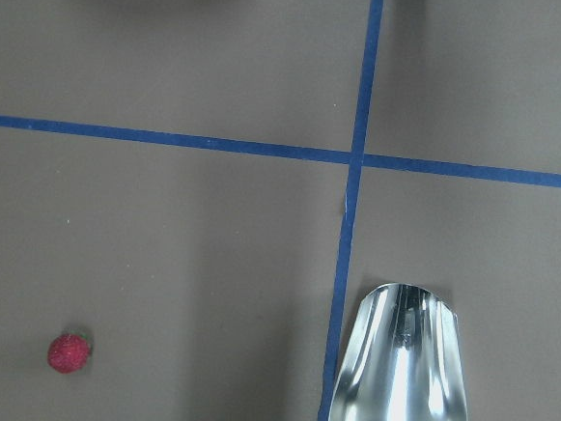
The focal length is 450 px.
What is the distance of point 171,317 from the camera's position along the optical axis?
380 millimetres

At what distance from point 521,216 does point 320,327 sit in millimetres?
179

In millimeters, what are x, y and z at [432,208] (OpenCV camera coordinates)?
(119, -2, 348)

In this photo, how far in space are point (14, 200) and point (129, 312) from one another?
146mm

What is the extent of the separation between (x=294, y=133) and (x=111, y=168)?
0.161 meters

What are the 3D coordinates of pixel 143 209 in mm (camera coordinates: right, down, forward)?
(-117, -1, 383)

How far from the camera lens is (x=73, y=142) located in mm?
392

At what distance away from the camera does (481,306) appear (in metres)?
0.343

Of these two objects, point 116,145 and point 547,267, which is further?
point 116,145

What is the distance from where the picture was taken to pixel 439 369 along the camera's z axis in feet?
1.075

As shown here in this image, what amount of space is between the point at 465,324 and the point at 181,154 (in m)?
0.267

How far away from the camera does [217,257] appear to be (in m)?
0.374

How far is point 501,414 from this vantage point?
0.342 m

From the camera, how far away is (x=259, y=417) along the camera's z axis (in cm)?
36.9

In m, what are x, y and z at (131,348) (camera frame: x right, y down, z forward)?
(-0.127, 0.118, 0.386)

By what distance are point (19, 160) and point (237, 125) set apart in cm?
20.0

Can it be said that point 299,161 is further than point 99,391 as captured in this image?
No

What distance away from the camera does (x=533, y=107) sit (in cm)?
33.6

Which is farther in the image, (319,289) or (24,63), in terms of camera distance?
(24,63)

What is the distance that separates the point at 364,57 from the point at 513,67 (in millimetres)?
113

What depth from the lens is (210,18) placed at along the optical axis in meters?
0.373
